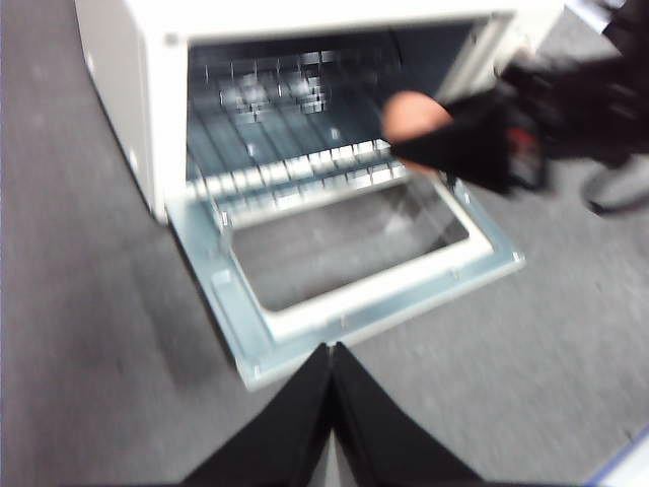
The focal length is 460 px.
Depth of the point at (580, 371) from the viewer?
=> approximately 17.6 inches
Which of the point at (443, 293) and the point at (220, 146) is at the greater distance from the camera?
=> the point at (220, 146)
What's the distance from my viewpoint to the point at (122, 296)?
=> approximately 14.3 inches
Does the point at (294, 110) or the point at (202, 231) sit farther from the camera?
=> the point at (294, 110)
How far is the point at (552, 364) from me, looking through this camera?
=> approximately 17.4 inches
